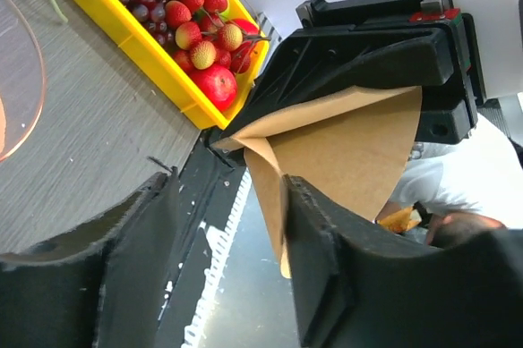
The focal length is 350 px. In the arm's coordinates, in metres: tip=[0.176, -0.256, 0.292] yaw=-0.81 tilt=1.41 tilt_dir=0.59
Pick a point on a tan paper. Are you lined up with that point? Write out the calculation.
Tan paper: pixel (347, 140)
Spot straight below the gripper: (15, 248)
Gap right in the image ≈ 0.052 m
Gap up in the image ≈ 0.025 m
Image right, in the arm's axes = (cos(yaw), sin(yaw)) = (cos(-0.81), sin(-0.81)) = (0.689, -0.724)
Image up, in the arm's axes = (-sin(yaw), cos(yaw)) = (0.724, 0.689)
Move = gap right × image right + gap up × image up = 0.052 × (0.689, -0.724) + 0.025 × (0.724, 0.689) = (0.054, -0.020) m
Goal = tip + move = (0.176, -0.256) + (0.054, -0.020) = (0.230, -0.276) m
Length of the move = √(0.054² + (-0.020)²) = 0.058 m
Lined up (within 0.02 m)? 0.058 ≥ 0.02, so no
